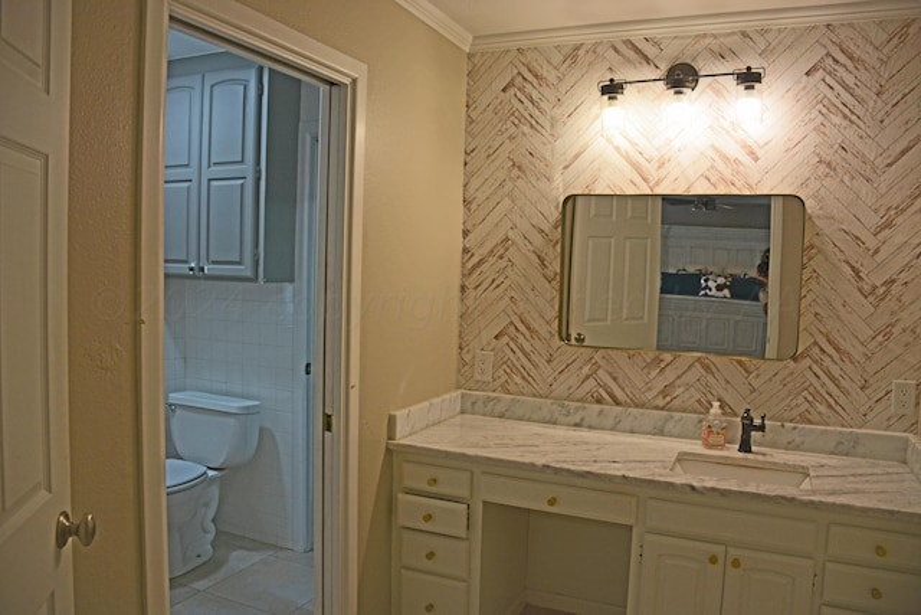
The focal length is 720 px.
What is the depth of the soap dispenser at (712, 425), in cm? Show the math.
Edge pixels: (715, 400), (713, 449)
Real span ≈ 17.6 cm
Apparent span = sqrt((715 - 713)^2 + (449 - 400)^2) = 49 px
Depth = focal length * real span / apparent span = 720 * 17.6 / 49 = 258.6 cm
